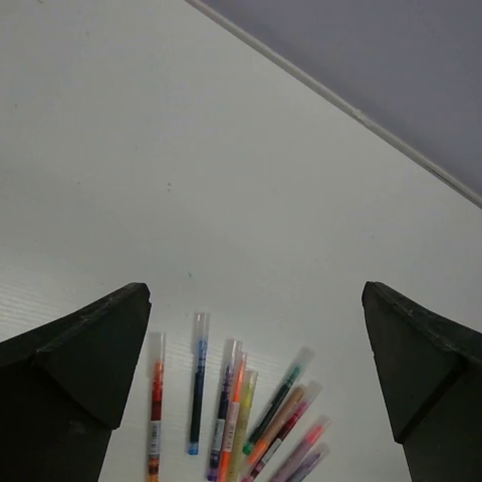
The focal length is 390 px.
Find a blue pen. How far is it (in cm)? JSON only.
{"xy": [202, 318], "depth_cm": 42.9}
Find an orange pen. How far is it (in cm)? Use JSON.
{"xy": [233, 412], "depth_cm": 41.7}
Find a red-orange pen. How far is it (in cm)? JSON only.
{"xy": [158, 338], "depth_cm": 39.9}
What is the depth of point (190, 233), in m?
0.45
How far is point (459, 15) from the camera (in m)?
0.48
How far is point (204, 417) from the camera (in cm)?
40.4
